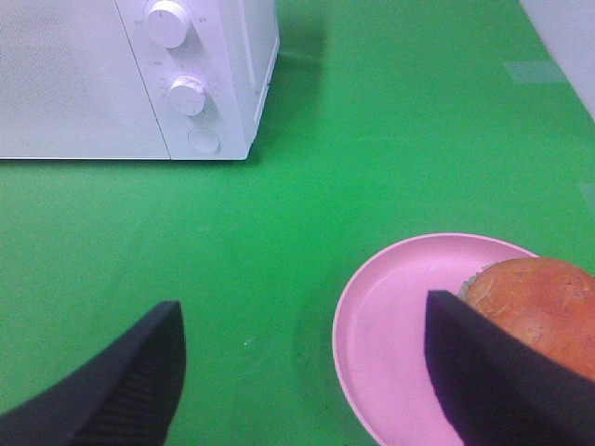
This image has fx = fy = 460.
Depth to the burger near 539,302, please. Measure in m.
approx. 0.283m
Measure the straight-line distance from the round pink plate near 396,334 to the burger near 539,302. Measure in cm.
approx. 13.2cm
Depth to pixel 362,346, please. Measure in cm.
approx. 38.3cm
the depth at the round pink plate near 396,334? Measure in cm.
approx. 38.8cm
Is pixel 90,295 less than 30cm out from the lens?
nope
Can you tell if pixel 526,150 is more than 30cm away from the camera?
yep
